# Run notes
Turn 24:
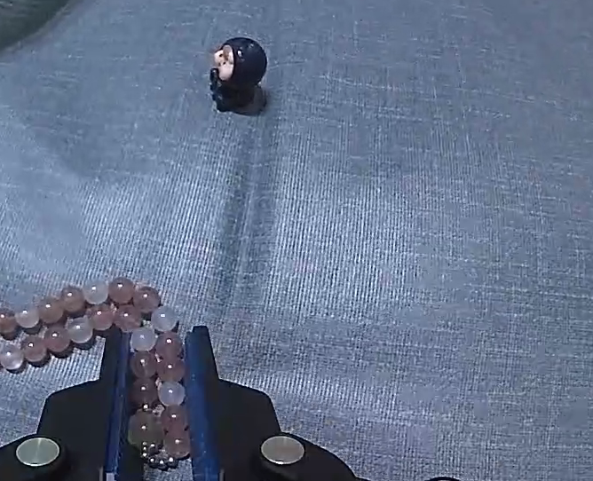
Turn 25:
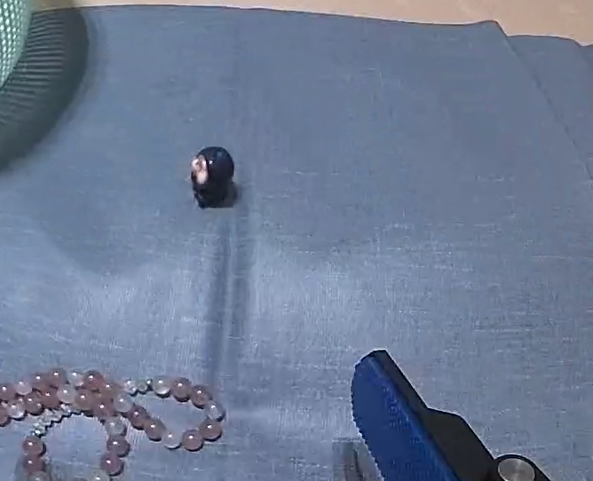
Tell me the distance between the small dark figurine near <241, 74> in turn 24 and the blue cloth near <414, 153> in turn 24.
5.3 centimeters.
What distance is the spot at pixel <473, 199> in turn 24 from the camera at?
14.6 centimeters.
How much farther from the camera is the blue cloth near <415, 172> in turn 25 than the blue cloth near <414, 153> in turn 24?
5.7 centimeters.
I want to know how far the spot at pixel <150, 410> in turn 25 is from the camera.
14.9 centimeters.
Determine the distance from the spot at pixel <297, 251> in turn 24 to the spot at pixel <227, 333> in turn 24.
2.7 centimeters.
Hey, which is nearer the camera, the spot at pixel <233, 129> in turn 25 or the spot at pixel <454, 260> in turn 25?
The spot at pixel <454, 260> in turn 25.
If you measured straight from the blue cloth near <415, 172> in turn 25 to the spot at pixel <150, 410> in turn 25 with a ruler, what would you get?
13.0 centimeters.
